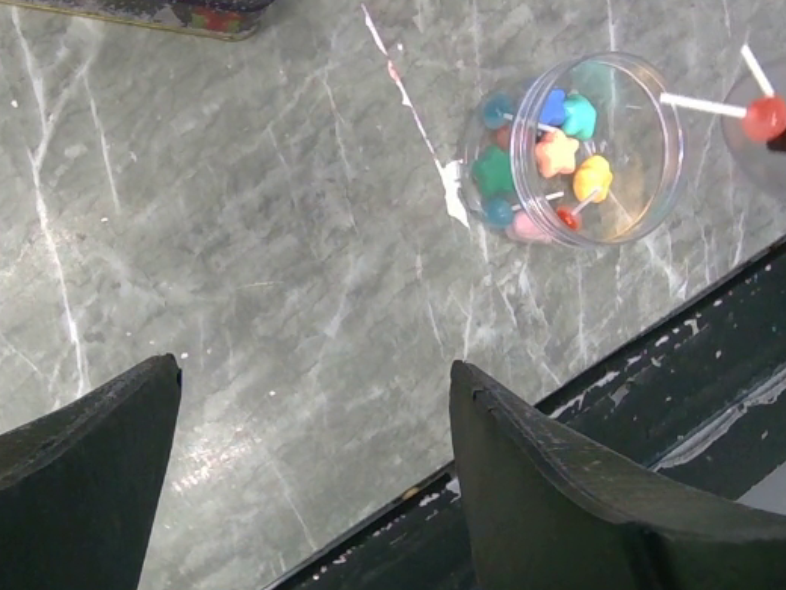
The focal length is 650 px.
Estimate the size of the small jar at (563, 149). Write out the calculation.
Actual size: about 9.7 cm
Opposite edges: (463, 149), (682, 149)
Size in pixels = 682 - 463 = 219 px
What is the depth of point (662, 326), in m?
0.37
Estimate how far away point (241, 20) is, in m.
0.26
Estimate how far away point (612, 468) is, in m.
0.09
